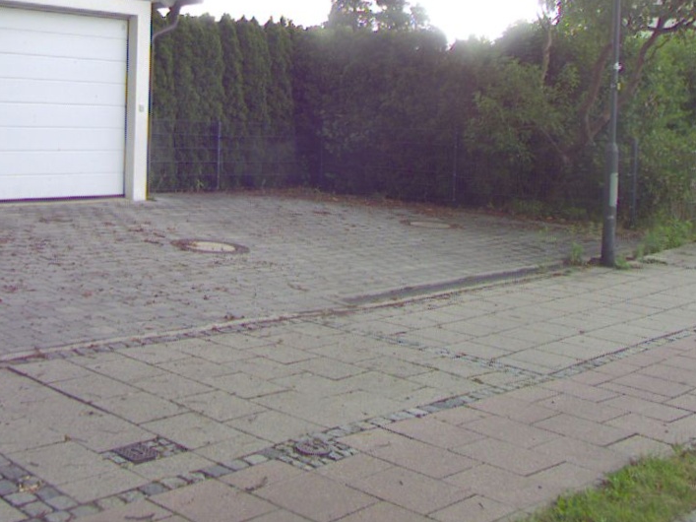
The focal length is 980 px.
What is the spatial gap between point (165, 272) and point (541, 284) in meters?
3.37

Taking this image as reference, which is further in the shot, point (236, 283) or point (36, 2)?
point (36, 2)

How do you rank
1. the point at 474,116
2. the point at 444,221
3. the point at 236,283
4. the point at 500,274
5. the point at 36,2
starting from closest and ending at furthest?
the point at 236,283 → the point at 500,274 → the point at 36,2 → the point at 444,221 → the point at 474,116

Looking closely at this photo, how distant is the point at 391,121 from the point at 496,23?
308 cm

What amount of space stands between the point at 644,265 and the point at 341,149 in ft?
21.4

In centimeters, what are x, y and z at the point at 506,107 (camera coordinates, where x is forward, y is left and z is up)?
(1356, -204, 197)

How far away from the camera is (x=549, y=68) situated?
15140mm

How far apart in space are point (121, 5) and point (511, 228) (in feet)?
17.7

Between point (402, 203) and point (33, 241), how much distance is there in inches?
278

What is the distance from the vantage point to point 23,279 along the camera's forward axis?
7.03 meters

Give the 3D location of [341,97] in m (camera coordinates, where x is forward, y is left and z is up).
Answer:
(16.46, 0.11, 2.60)

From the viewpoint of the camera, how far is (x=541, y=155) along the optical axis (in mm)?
15199

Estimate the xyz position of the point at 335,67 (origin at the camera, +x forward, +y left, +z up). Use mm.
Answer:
(16540, 198, 3115)

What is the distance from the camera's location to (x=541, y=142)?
1528 centimetres

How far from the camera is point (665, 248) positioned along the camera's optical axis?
11918 mm

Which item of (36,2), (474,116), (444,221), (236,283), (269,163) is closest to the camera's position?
(236,283)

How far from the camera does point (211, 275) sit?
794 cm

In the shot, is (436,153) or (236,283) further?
(436,153)

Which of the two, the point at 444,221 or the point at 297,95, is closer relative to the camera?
the point at 444,221

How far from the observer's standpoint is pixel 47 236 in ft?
29.0

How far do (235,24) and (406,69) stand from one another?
2.76 meters

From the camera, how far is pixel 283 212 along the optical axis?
1241 centimetres

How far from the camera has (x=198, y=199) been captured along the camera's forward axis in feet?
41.5
